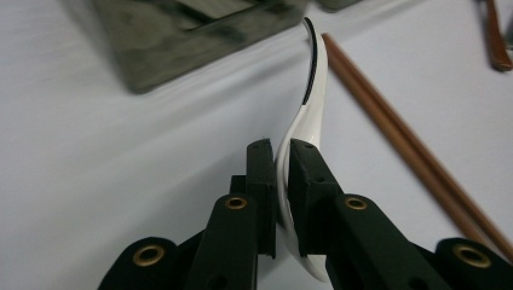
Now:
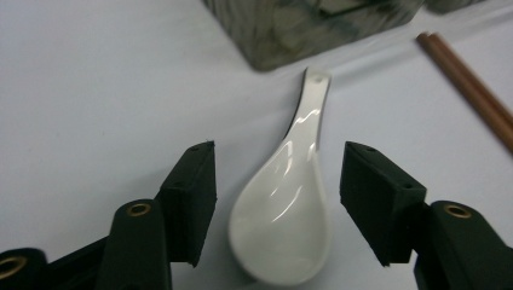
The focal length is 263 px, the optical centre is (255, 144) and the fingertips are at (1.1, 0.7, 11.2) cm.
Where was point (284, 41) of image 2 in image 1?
[153, 61]
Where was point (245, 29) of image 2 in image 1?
[108, 50]
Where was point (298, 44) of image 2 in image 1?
[173, 60]
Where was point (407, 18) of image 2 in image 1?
[298, 18]
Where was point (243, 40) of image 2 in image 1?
[114, 61]
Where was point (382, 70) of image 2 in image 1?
[275, 76]
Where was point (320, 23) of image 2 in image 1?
[189, 38]
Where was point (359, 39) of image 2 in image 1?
[250, 44]
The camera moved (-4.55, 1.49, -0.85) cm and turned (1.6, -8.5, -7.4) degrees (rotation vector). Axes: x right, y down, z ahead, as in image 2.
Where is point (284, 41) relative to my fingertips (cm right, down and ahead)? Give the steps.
Same point in image 1: (153, 61)
Lens distortion: small
Without the rotation = (153, 61) rotated by (-1.6, 8.5, 7.4) degrees = (207, 63)
Shift in x = 207 - 284 = -77 px
Pixels from centre = 207 - 255 = -48 px
Depth = (focal length * move right - pixels from centre * move ahead) / shift = (263 * (-4.55) - (-48) * (-0.85)) / (-77) = (-1196.65 - 40.8) / (-77) = -1237.45 / (-77) = 16.1 cm
Right of the camera = (x - centre x) * depth / focal length = (284 - 255) * 16.1 / 263 = 1.8 cm
Down from the camera = (y - centre y) * depth / focal length = (41 - 144) * 16.1 / 263 = -6.3 cm
From the fingertips = (right, down, depth) - fingertips = (1.8, -6.3, 16.1) - (1.1, 0.7, 11.2) = (0.7, -7.0, 4.9) cm
Between the fingers? no
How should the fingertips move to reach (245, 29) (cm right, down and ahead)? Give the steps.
Same point in image 1: (108, 50)
Lens distortion: small
Without the rotation = (108, 50) rotated by (-1.6, 8.5, 7.4) degrees = (168, 49)
Shift in x = 168 - 245 = -77 px
Pixels from centre = 168 - 255 = -87 px
Depth = (focal length * move right - pixels from centre * move ahead) / shift = (263 * (-4.55) - (-87) * (-0.85)) / (-77) = (-1196.65 - 73.95) / (-77) = -1270.6 / (-77) = 16.5 cm
Right of the camera = (x - centre x) * depth / focal length = (245 - 255) * 16.5 / 263 = -0.6 cm
Down from the camera = (y - centre y) * depth / focal length = (29 - 144) * 16.5 / 263 = -7.2 cm
From the fingertips = (right, down, depth) - fingertips = (-0.6, -7.2, 16.5) - (1.1, 0.7, 11.2) = (-1.7, -7.9, 5.3) cm
Between the fingers? no
